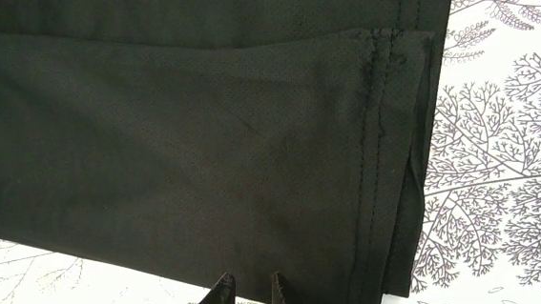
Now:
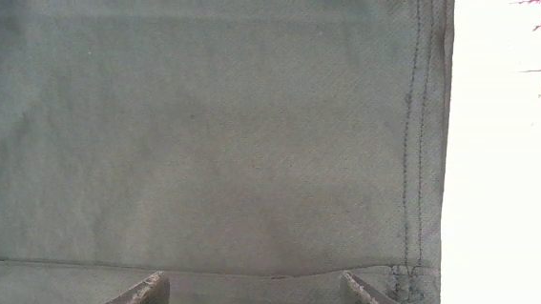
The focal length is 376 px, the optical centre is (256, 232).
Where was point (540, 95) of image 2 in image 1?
out of view
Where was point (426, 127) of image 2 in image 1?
out of view
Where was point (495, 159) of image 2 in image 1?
out of view
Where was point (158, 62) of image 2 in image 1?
out of view
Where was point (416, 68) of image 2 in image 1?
out of view
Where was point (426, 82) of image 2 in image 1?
out of view
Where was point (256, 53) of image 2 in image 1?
out of view
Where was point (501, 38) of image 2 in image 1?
out of view
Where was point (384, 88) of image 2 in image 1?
out of view
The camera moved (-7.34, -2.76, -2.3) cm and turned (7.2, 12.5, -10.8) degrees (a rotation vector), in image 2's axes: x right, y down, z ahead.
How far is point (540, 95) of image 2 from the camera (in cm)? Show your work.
In image 1: out of view, so can't triangulate
Depth by eye ~ 17.4 cm
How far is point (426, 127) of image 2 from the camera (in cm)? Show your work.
In image 1: out of view, so can't triangulate
Depth by eye ~ 18.1 cm
